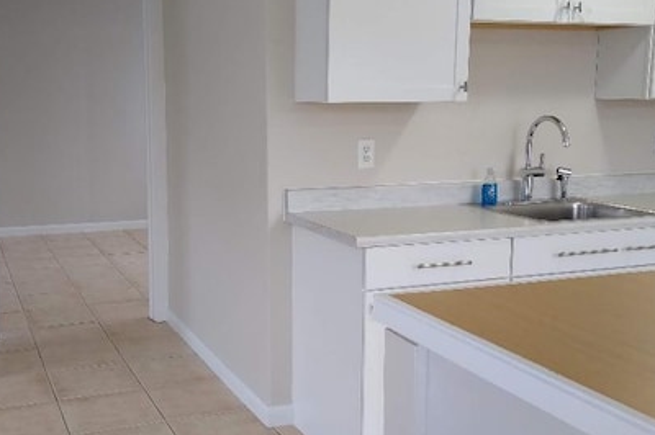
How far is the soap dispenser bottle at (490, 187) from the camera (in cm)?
341.4
